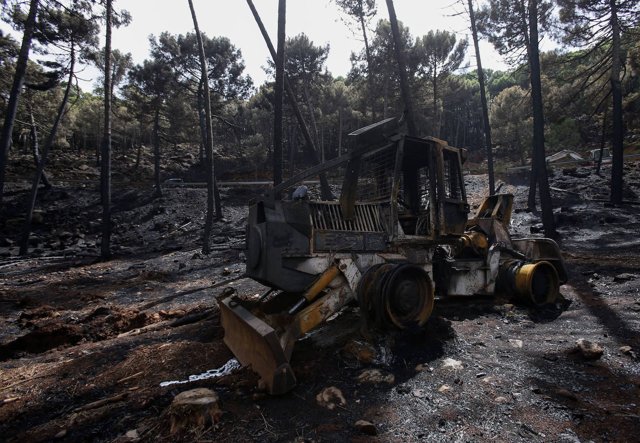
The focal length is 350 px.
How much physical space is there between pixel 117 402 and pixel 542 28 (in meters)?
20.0

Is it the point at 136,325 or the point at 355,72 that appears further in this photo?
the point at 355,72

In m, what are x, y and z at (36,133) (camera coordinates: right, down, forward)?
(-18.23, -5.67, 22.41)

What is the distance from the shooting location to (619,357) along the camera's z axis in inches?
142

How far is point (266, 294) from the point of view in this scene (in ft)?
15.9

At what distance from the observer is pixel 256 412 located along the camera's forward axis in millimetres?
2795

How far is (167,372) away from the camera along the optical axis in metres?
3.64

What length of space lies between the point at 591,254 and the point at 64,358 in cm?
1234

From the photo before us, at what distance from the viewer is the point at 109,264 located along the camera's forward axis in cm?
1293

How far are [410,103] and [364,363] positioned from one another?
847 cm

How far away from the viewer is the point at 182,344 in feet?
14.2

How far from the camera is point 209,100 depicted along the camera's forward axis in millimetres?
15484

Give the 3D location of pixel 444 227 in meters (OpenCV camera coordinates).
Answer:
(1.73, 0.09, 4.86)

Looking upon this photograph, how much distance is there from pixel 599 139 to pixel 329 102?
26.1 m

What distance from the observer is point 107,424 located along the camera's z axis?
2.70 metres

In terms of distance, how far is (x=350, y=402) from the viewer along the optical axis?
2.98 metres

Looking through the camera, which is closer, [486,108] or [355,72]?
[486,108]

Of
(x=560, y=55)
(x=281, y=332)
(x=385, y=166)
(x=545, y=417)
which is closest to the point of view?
(x=545, y=417)

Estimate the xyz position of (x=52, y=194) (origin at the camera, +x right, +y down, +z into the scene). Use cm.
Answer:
(-1789, -182, 2338)

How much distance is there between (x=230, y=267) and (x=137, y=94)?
18916 mm

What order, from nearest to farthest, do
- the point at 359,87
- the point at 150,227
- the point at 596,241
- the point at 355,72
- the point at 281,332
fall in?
1. the point at 281,332
2. the point at 596,241
3. the point at 150,227
4. the point at 355,72
5. the point at 359,87

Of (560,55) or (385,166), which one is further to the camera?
(560,55)

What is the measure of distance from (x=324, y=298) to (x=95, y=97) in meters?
54.4
